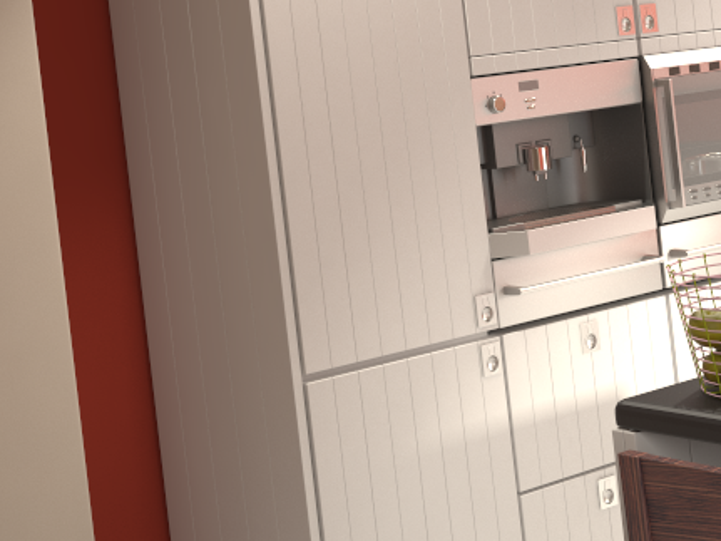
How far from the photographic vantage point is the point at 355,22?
3.61 metres

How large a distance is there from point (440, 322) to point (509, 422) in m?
0.36

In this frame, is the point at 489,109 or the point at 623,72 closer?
the point at 489,109

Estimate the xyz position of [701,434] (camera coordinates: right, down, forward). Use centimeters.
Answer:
(58, 28, 267)

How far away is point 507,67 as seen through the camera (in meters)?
3.92

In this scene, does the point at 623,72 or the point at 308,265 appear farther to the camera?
the point at 623,72

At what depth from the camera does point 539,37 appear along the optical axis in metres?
3.98

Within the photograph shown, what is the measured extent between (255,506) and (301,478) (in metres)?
0.25

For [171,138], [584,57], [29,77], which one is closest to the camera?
[29,77]

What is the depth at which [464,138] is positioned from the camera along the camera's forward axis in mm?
3833

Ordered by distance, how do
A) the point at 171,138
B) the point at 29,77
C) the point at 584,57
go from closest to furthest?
the point at 29,77
the point at 171,138
the point at 584,57

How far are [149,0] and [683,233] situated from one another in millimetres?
1666

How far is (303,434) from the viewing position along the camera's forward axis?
11.7ft

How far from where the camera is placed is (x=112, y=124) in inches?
159

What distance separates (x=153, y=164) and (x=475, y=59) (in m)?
0.90

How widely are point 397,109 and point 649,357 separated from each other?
110cm

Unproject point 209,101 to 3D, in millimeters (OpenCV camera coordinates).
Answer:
(-372, -418, 3646)

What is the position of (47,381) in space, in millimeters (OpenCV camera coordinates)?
(-737, 261, 3490)

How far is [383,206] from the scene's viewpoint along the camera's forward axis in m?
3.69

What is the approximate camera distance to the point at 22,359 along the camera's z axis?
3.45 metres

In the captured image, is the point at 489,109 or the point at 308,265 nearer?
the point at 308,265

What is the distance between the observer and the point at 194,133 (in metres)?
3.73

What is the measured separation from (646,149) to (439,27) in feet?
2.67
